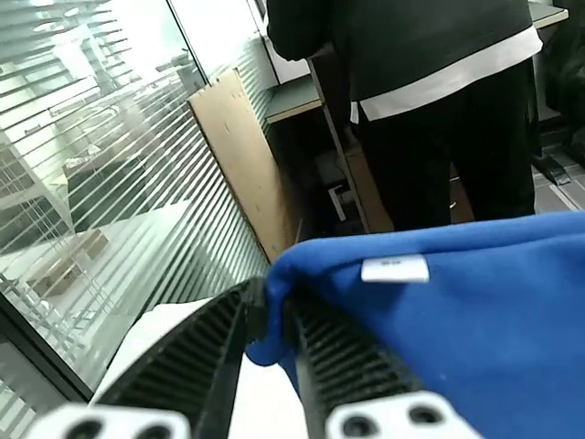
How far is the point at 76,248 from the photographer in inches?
31.88

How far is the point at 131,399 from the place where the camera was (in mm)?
81

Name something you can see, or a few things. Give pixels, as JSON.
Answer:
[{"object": "small white label", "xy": [393, 269]}, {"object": "blue shirt", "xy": [475, 320]}]

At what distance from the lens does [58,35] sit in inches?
34.87

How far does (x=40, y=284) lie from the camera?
0.720m

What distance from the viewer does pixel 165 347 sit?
0.313 ft

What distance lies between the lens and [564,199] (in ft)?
6.139

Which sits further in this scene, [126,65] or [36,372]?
[126,65]

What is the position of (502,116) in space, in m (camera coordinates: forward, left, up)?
(0.915, -0.464, 0.228)

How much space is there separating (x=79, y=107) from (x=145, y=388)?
965 millimetres

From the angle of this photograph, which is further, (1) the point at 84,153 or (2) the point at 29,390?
(1) the point at 84,153

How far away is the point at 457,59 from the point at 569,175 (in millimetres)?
1594

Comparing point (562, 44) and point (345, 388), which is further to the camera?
point (562, 44)

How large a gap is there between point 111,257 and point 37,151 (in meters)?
0.254

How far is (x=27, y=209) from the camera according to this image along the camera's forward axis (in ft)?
2.397

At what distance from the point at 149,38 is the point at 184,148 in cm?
32.9

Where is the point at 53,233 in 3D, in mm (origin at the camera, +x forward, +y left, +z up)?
(769, 442, -26)

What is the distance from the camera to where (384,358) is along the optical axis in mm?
93
